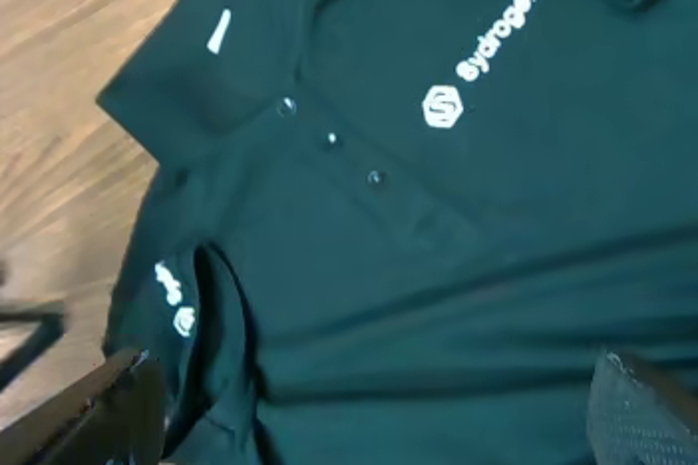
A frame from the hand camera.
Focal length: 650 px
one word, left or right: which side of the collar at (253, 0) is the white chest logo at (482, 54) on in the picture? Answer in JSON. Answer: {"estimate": "right"}
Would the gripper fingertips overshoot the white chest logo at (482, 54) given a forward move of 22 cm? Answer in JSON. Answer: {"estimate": false}
